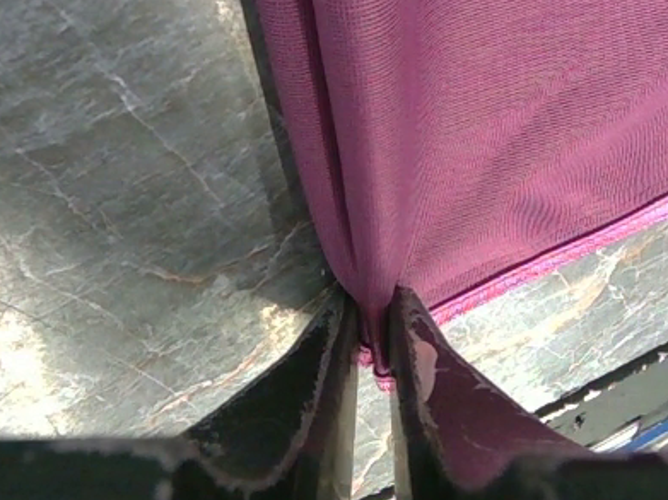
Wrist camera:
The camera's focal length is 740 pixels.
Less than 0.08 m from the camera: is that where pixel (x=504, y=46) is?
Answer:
No.
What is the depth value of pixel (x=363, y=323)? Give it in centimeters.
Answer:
About 14.1 cm.
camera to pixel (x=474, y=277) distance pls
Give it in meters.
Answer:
That's 0.162 m.
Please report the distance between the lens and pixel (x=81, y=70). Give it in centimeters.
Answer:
Its depth is about 9.4 cm.
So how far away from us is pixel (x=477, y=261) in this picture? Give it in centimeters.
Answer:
Its depth is about 15.8 cm.
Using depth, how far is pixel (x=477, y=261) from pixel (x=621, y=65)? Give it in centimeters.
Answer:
roughly 5.0 cm
